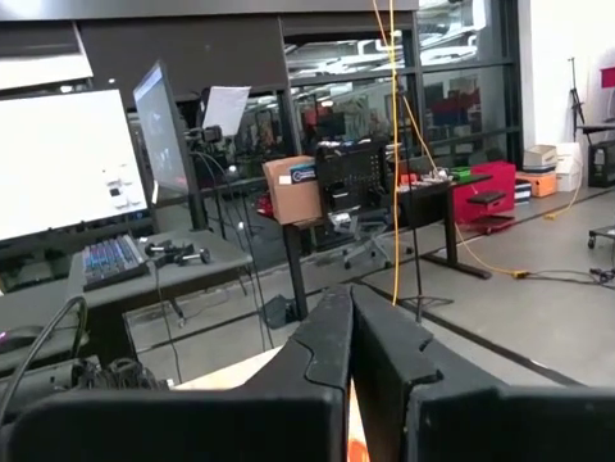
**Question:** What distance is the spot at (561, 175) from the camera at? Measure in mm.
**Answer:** 4871 millimeters

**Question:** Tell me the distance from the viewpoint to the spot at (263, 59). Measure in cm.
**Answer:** 355.3 centimeters

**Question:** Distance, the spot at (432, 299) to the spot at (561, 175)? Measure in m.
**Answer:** 3.132 meters

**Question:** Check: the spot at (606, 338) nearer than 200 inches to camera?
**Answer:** Yes

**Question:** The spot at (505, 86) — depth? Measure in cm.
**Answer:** 508.7 centimeters

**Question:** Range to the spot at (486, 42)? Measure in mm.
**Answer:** 4952 millimeters

